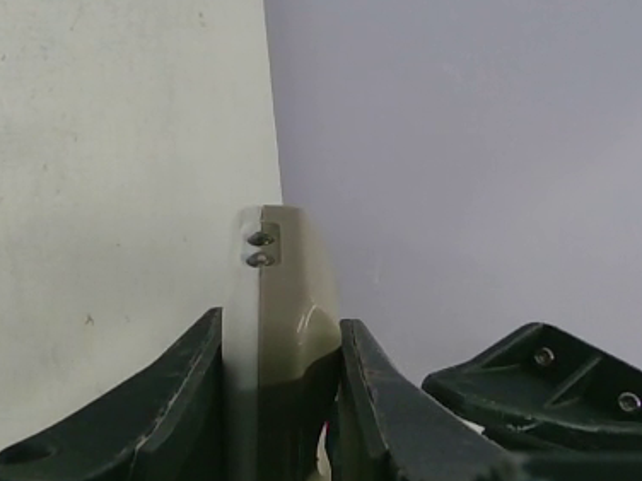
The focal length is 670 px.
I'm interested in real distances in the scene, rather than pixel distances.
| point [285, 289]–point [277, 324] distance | 0.8 cm. |
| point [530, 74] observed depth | 75.3 cm. |
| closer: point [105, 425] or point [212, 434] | Point [105, 425]. |
